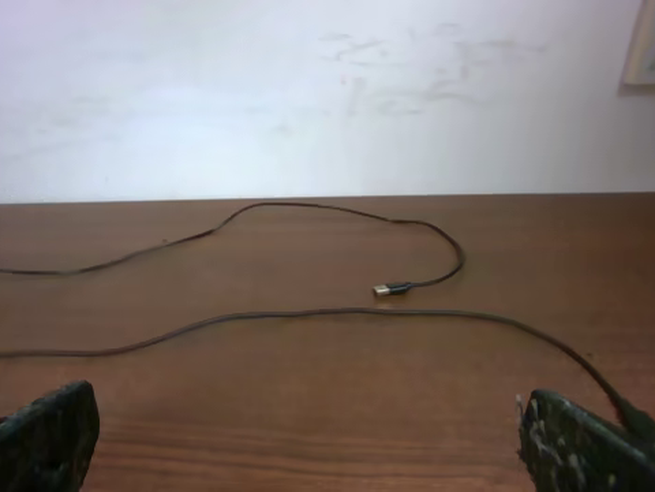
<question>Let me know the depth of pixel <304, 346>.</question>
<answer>~14.2 inches</answer>
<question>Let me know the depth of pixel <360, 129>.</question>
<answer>~22.9 inches</answer>
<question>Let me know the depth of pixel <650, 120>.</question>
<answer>~22.0 inches</answer>
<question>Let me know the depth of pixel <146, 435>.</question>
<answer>~11.4 inches</answer>
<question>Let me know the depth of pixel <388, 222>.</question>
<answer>~21.7 inches</answer>
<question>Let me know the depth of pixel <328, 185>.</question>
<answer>~24.5 inches</answer>
